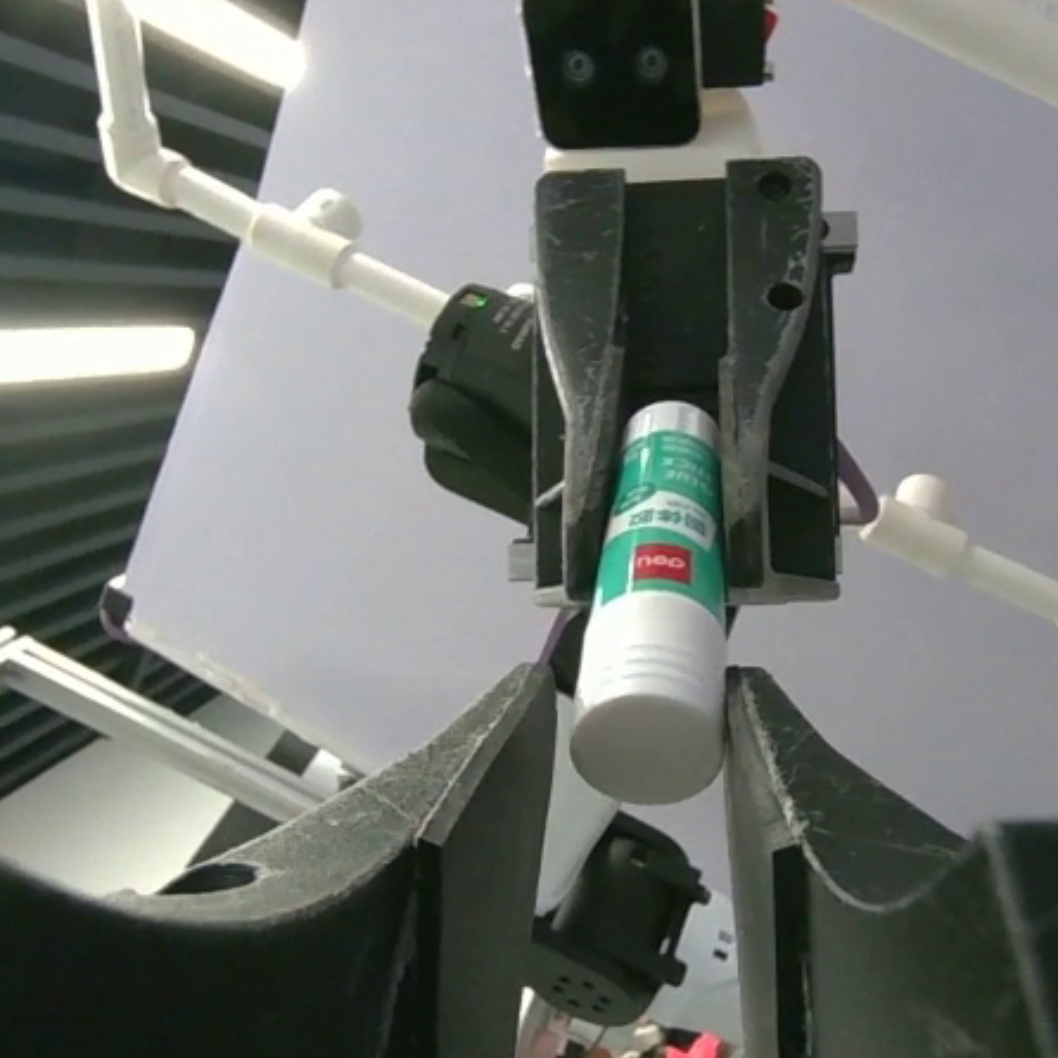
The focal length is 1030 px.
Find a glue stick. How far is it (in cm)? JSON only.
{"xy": [651, 667], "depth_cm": 12.6}
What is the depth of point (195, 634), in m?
0.98
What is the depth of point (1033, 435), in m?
0.74
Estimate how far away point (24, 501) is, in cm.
335.4
